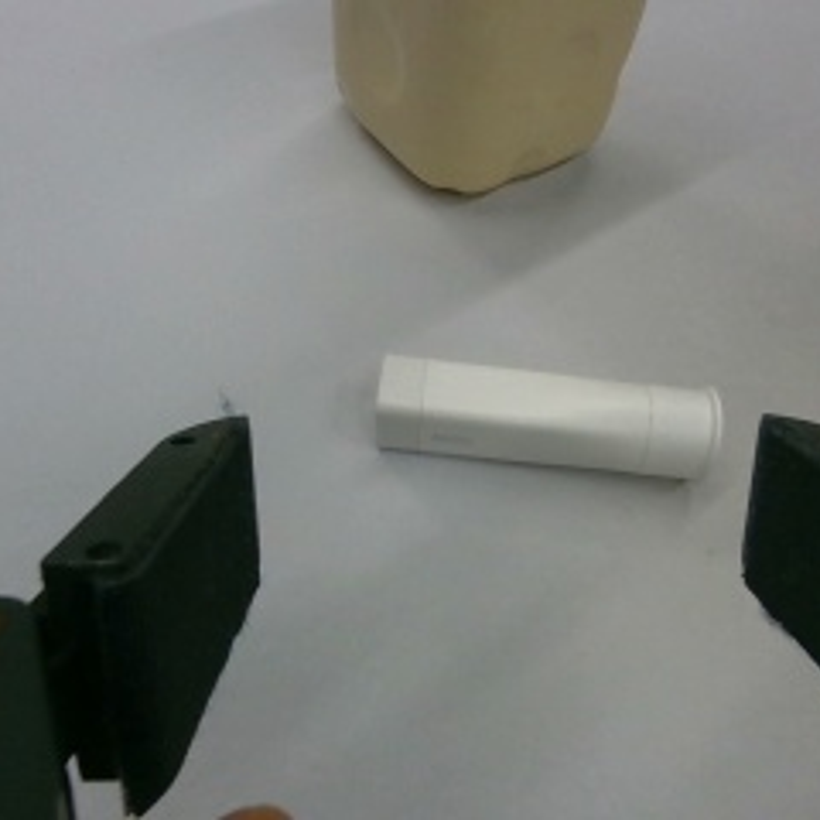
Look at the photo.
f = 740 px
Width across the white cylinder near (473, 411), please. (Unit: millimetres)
23 mm
